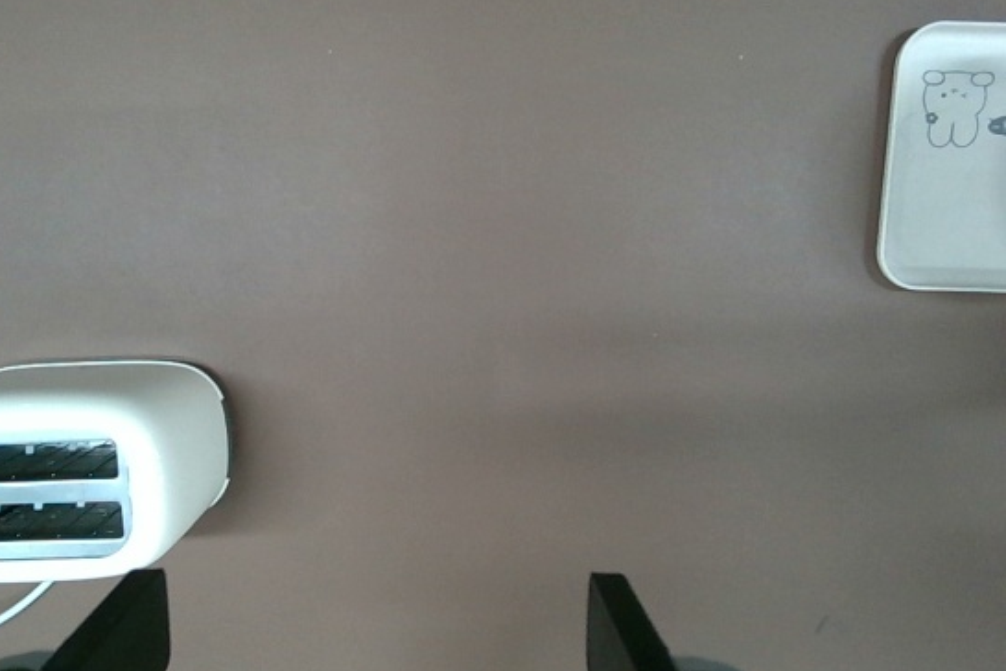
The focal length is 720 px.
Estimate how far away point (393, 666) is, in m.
0.651
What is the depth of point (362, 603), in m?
0.644
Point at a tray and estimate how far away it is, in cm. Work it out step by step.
Position in the image: (940, 164)
Edge pixels: (940, 23), (940, 290)
Size in pixels = 290 - 23 = 267 px
Physical size ≈ 22.1 cm
Distance from the camera = focal length * physical size / size in pixels = 720 * 22.1 / 267 = 59.6 cm
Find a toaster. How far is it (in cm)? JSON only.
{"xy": [28, 467], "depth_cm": 50.0}
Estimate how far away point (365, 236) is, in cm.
60.8
